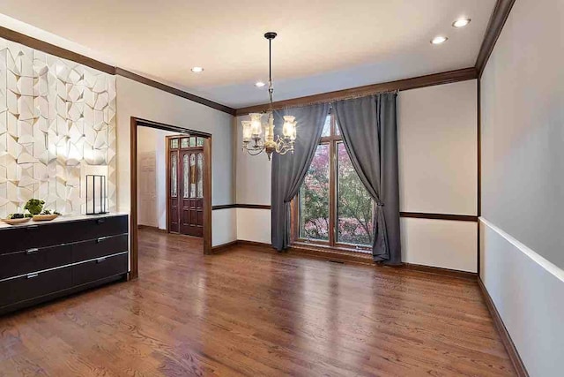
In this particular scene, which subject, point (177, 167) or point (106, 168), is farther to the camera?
point (177, 167)

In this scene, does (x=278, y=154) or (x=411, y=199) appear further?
(x=278, y=154)

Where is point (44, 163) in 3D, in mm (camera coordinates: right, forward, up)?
(-2728, 3393, 283)

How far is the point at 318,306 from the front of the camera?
3.23 meters

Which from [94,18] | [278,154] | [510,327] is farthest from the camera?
[278,154]

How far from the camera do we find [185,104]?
5113 mm

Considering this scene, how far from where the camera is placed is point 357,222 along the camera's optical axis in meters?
5.10

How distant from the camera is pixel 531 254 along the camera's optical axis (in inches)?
73.7

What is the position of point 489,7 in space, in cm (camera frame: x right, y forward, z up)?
(184, 262, 160)

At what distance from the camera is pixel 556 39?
5.08ft

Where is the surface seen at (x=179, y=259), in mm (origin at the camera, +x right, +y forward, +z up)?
(-1834, 5277, -1260)

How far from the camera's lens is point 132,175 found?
13.8ft

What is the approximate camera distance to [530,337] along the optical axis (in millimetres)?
1897

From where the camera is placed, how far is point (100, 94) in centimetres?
389

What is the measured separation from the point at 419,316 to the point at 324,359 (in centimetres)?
130

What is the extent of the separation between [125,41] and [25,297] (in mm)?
2915

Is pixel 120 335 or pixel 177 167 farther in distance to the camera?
pixel 177 167

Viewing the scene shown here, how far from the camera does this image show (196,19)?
2.84 metres

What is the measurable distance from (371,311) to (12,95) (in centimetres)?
444

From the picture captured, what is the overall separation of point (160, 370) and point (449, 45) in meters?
4.25

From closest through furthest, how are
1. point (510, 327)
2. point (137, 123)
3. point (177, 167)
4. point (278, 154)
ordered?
point (510, 327) → point (137, 123) → point (278, 154) → point (177, 167)

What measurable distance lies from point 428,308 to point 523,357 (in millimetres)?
1153

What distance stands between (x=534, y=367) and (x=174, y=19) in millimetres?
3890
